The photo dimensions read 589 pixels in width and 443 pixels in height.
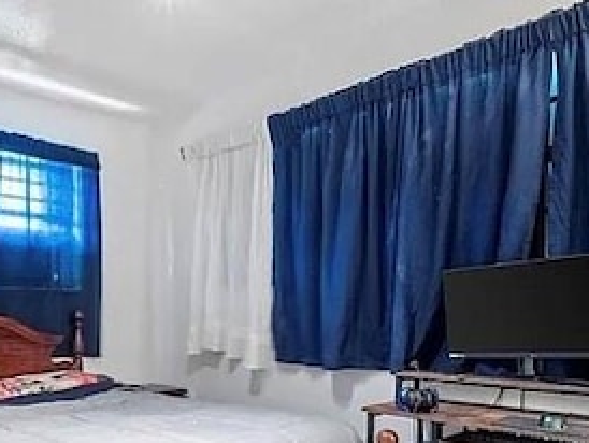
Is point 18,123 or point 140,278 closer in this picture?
point 18,123

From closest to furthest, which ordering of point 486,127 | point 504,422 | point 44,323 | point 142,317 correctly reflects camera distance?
1. point 504,422
2. point 486,127
3. point 44,323
4. point 142,317

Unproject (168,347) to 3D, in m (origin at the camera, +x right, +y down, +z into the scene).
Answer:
(-0.92, 0.92, 4.37)

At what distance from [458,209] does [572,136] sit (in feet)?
1.57

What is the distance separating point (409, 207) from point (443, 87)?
0.55 meters

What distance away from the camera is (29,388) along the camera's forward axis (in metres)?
3.08

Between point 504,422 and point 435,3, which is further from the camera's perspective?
point 435,3

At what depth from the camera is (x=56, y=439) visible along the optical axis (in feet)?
6.40

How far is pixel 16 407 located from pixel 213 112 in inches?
95.0

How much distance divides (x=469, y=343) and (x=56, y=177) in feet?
8.79

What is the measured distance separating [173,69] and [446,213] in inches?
72.3

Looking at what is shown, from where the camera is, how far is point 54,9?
9.62ft

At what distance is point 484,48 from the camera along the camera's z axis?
3.03m

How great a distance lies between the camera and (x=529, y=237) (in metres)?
2.78

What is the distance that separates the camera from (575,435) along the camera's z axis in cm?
220

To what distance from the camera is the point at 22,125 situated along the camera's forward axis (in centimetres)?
380

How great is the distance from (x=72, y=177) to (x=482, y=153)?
2489mm

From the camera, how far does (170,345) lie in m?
4.36

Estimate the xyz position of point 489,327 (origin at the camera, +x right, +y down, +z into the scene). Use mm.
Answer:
(742, 447, 2693)

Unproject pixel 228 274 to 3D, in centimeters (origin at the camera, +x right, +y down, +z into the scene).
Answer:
(-43, 34, 394)

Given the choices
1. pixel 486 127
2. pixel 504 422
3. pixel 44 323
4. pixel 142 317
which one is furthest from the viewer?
pixel 142 317

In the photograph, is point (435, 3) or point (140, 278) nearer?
point (435, 3)

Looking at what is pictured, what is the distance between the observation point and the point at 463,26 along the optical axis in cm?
321
